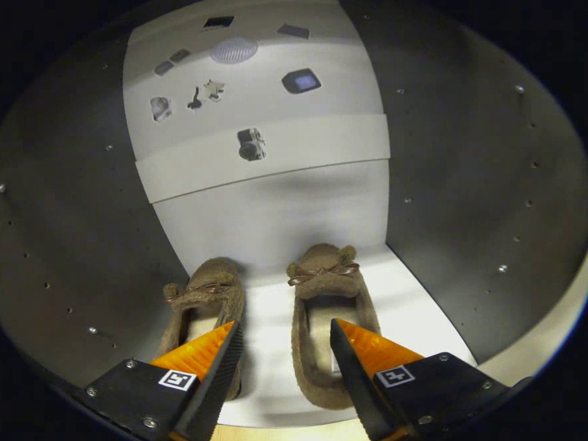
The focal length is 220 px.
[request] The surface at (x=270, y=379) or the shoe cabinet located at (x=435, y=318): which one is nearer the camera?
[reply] surface at (x=270, y=379)
